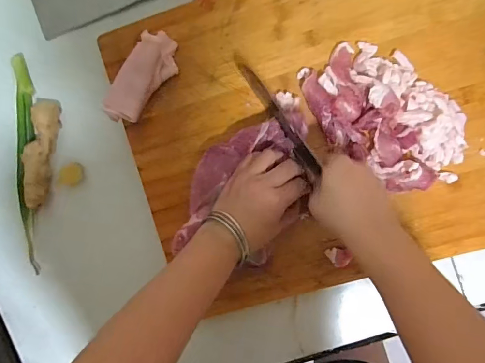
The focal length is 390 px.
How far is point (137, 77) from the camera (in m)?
0.441
